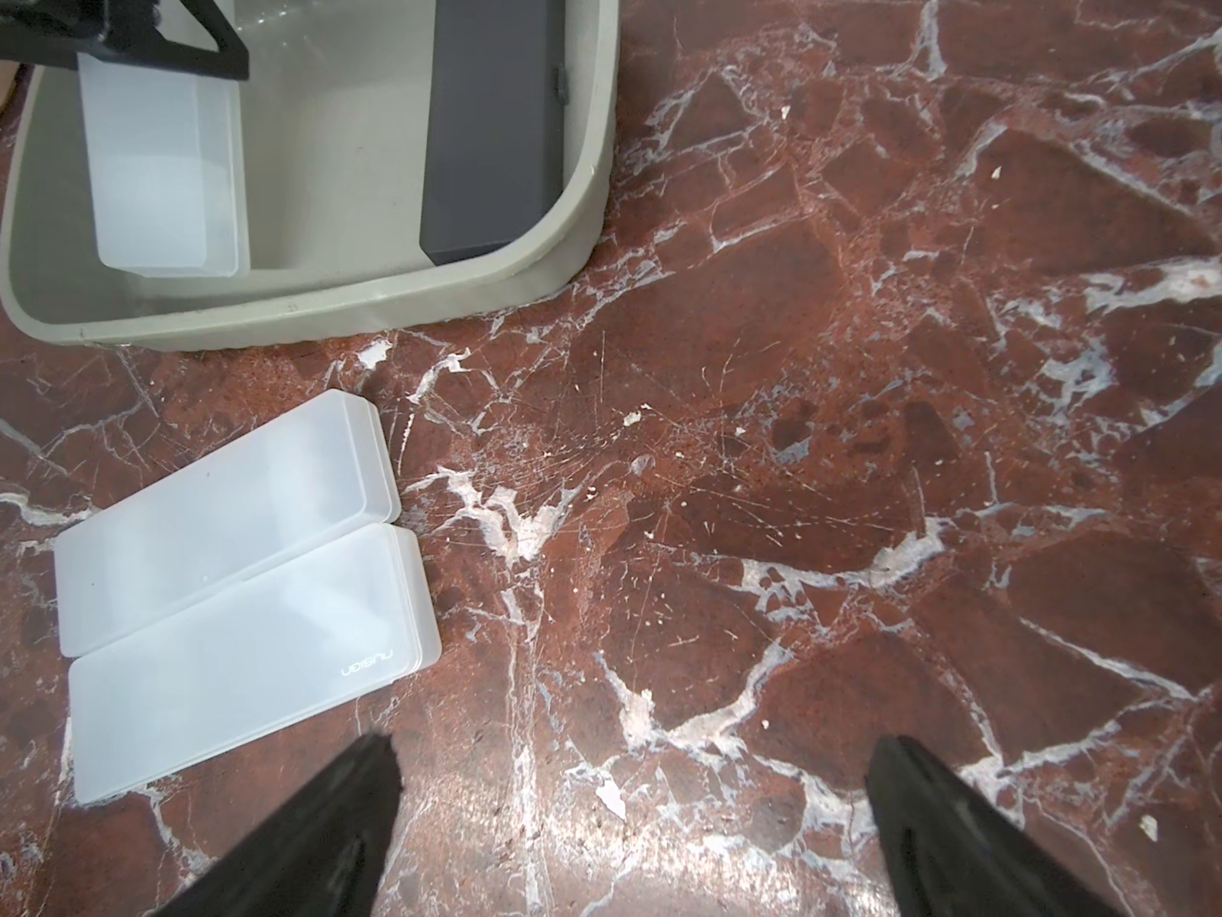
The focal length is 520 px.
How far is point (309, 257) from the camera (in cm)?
31.3
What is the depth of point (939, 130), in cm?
24.4
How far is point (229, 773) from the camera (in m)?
0.27
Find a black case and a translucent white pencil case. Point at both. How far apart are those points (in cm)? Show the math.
Black case: pixel (495, 119), depth ≈ 26.4 cm
Translucent white pencil case: pixel (162, 182), depth ≈ 26.9 cm
Difference across the image ≈ 17.8 cm
Depth difference = 26.9 - 26.4 = 0.5 cm
Distance = √(difference across the image² + depth difference²) = √(17.8² + 0.5²) = 17.8 cm
